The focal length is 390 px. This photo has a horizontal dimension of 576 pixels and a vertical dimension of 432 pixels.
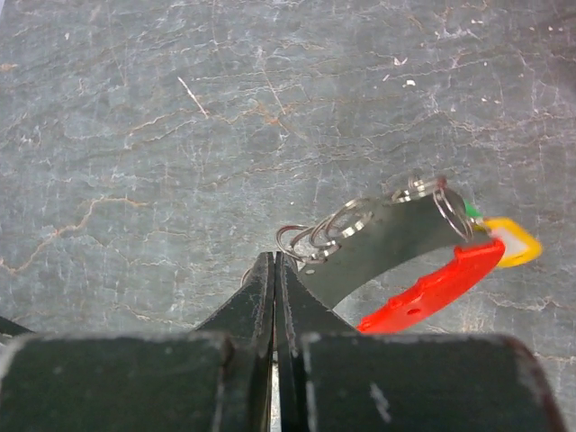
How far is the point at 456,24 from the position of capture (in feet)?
1.160

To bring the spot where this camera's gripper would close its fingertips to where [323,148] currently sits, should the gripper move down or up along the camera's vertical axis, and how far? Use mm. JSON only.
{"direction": "up", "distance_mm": 83}

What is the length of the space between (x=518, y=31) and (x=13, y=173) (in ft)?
1.962

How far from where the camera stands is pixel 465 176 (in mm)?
333

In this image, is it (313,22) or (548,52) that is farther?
(313,22)

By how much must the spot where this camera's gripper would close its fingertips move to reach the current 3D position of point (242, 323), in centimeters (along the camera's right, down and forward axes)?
(-0.5, 0.5, -6.7)

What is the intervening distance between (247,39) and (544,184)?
12.64 inches

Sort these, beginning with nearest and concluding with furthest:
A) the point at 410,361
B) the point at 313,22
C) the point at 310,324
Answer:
the point at 410,361 → the point at 310,324 → the point at 313,22

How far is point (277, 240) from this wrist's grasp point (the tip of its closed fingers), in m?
0.218

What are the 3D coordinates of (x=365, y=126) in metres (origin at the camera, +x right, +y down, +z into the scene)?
(0.073, -0.084, 0.366)

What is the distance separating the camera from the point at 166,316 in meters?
0.402

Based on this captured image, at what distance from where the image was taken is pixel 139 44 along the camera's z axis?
0.469m

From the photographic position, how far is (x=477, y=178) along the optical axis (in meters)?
0.330

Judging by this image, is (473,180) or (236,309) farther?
(473,180)

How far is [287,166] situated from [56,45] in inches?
15.16

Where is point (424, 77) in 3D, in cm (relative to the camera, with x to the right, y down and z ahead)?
(12.4, -12.6, 35.6)

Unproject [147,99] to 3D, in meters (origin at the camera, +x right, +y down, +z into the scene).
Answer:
(-0.166, -0.137, 0.452)

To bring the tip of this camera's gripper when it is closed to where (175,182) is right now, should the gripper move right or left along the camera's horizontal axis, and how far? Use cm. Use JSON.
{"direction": "left", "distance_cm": 11.9}

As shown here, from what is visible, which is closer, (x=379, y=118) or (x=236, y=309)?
(x=236, y=309)

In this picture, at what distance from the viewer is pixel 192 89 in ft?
1.425

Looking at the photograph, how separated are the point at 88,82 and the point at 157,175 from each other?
0.570 feet

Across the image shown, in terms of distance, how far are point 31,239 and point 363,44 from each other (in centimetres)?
45.3

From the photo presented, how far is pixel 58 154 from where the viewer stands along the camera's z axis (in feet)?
1.591

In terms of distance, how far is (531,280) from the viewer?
307 mm

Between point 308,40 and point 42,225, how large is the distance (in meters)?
0.387

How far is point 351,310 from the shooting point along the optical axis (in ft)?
1.134

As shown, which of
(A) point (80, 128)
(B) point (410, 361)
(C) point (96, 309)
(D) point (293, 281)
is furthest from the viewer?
(A) point (80, 128)
